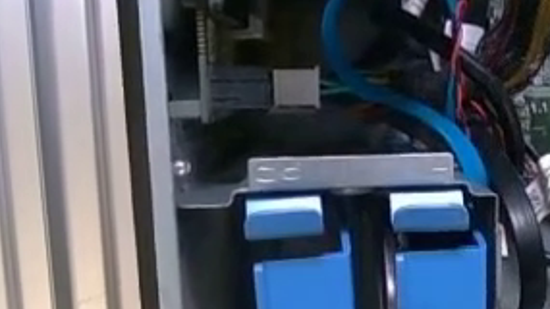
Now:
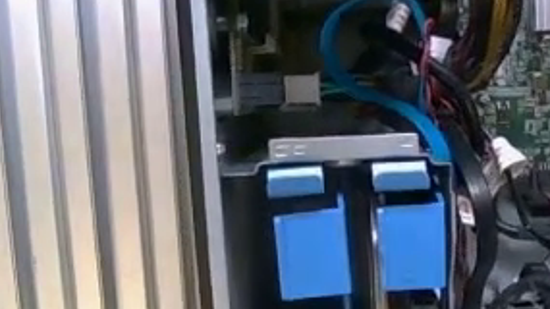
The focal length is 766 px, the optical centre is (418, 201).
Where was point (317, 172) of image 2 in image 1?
[315, 205]
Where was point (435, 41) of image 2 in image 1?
[465, 29]
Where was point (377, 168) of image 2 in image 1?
[397, 201]
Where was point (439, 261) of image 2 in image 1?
out of view
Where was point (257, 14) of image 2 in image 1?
out of view
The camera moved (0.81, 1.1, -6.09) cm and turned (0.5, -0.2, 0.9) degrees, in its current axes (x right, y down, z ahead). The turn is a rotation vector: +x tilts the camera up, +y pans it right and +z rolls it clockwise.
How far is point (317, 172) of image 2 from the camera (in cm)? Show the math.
Match in image 1: (315, 205)
Lens distortion: small
Without the rotation = (315, 205) rotated by (-0.5, 0.2, -0.9) degrees = (318, 213)
Shift in y = 213 - 172 = 41 px
Pixels from centre = 213 - 201 = 12 px
Depth = (focal length · move down - pixels from centre · move ahead) / shift = (766 · 1.1 - 12 · (-6.09)) / 41 = (842.6 - (-73.08)) / 41 = 915.68 / 41 = 22.3 cm
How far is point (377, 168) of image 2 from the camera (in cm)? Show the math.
Match in image 1: (397, 201)
Lens distortion: small
Without the rotation = (397, 201) rotated by (-0.5, 0.2, -0.9) degrees = (400, 208)
Shift in y = 208 - 168 = 40 px
Pixels from centre = 208 - 201 = 7 px
Depth = (focal length · move down - pixels from centre · move ahead) / shift = (766 · 1.1 - 7 · (-6.09)) / 40 = (842.6 - (-42.63)) / 40 = 885.23 / 40 = 22.1 cm
